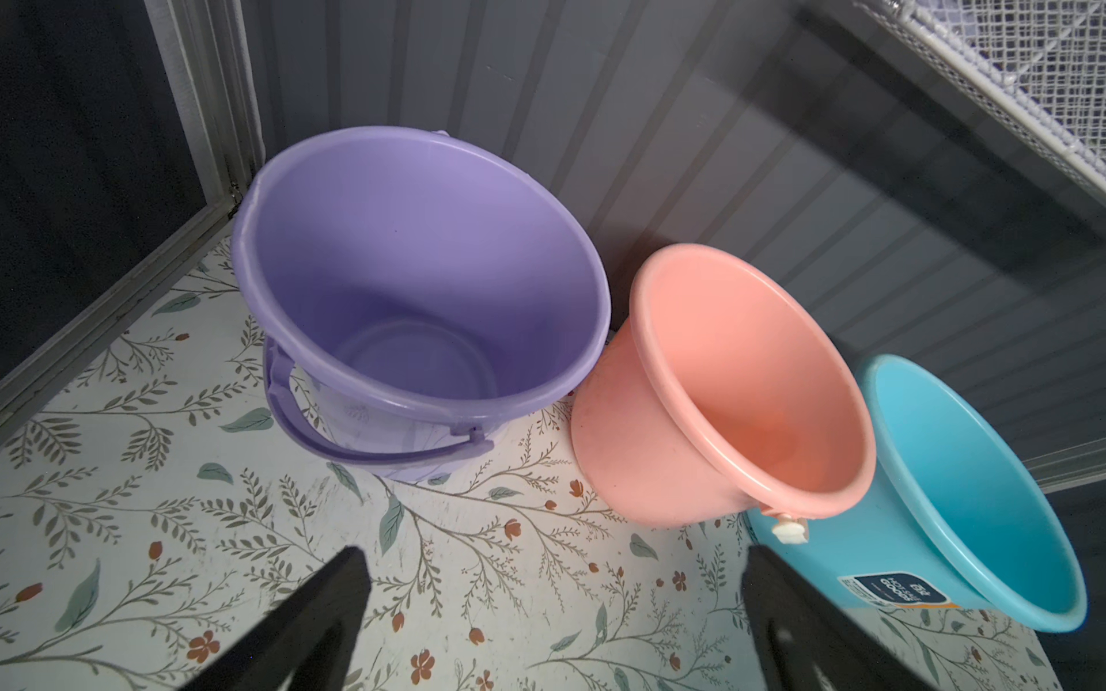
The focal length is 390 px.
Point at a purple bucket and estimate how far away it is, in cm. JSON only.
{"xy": [419, 269], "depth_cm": 34.4}
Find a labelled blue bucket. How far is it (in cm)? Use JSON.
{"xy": [969, 497], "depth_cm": 38.7}
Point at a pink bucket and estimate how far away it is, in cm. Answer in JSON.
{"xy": [749, 382], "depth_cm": 39.1}
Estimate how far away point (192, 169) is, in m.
0.39
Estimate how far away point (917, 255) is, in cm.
40.3
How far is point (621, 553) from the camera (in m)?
0.36
